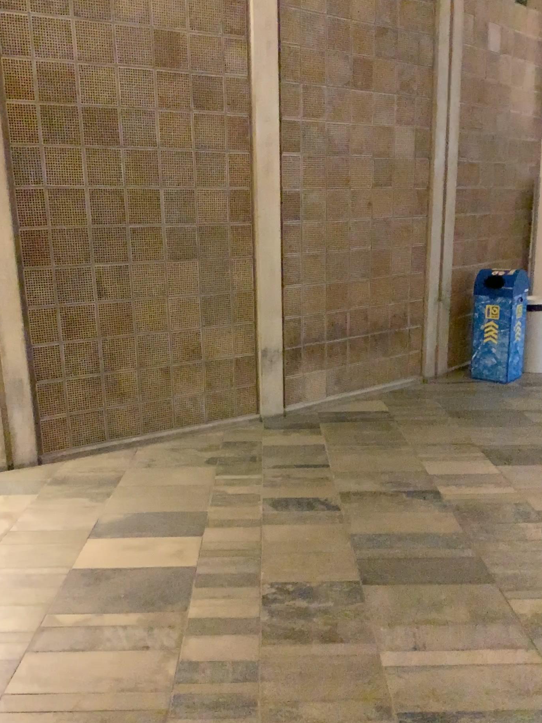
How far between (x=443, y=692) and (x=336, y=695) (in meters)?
0.37

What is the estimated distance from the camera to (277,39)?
180 inches

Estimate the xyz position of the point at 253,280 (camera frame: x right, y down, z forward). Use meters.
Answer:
(-0.13, -0.63, 4.85)

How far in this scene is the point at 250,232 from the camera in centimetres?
476

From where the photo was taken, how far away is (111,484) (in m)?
3.93

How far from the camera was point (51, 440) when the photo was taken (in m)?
4.34

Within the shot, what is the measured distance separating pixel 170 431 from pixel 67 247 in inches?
60.8

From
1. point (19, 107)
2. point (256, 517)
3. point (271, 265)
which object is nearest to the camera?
point (256, 517)

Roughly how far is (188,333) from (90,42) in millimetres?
2019

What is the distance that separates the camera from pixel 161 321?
14.9ft

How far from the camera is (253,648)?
2439 millimetres

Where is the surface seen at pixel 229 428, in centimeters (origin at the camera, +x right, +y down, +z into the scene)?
(-32, 52, 487)

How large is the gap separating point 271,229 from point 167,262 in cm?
87

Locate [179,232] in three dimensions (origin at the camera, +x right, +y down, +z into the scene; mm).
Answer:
(-654, -922, 4478)

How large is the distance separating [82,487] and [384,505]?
1.84m

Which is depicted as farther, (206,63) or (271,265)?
(271,265)

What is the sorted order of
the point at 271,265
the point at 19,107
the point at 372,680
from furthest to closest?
the point at 271,265 → the point at 19,107 → the point at 372,680

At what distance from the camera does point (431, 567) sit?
2954mm

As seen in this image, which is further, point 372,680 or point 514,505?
point 514,505

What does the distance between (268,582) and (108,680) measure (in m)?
0.84

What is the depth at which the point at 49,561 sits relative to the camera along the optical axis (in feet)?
10.1

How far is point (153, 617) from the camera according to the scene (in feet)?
8.64

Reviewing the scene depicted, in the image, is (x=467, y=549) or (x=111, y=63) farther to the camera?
(x=111, y=63)
